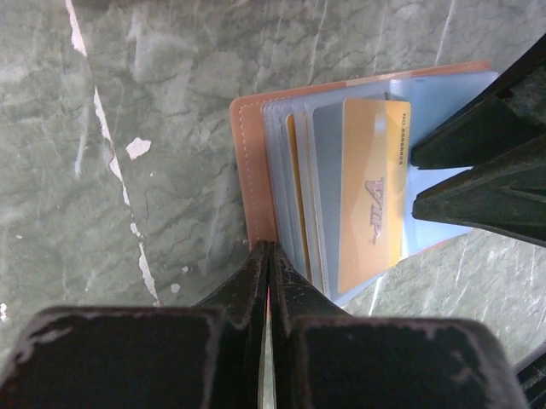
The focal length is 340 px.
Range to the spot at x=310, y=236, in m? It's 0.137 m away.
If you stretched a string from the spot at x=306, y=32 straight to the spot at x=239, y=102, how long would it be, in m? It's about 0.043 m.
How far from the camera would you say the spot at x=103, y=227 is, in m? Roughly 0.124 m.
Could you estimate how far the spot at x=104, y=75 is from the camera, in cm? 11.3 cm.
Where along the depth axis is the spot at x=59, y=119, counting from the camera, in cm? About 11.0 cm from the camera.
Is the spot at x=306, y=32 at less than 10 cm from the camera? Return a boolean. false
